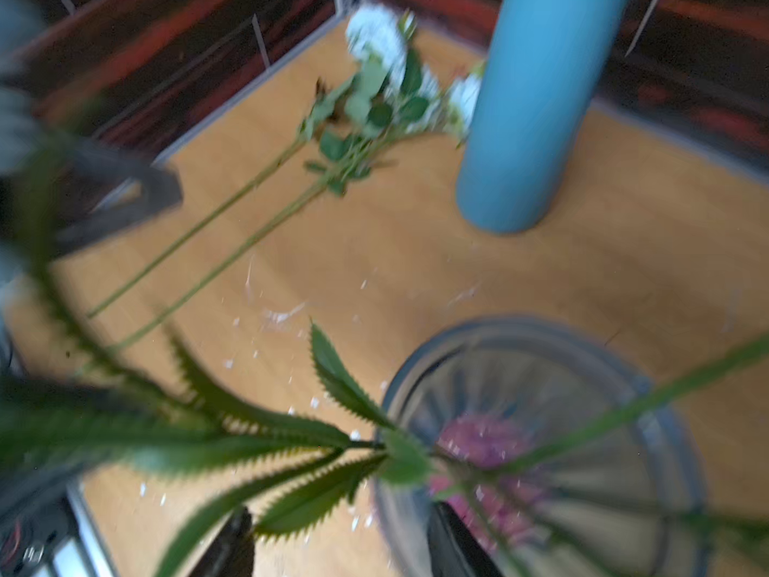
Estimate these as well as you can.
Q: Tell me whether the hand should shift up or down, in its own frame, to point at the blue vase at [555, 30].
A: The gripper should go up.
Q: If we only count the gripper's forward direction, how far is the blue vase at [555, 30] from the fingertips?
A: 23.5 cm forward.
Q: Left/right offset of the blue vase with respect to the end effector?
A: 14.7 cm right, more or less.
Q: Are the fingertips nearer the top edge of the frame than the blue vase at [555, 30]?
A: No.
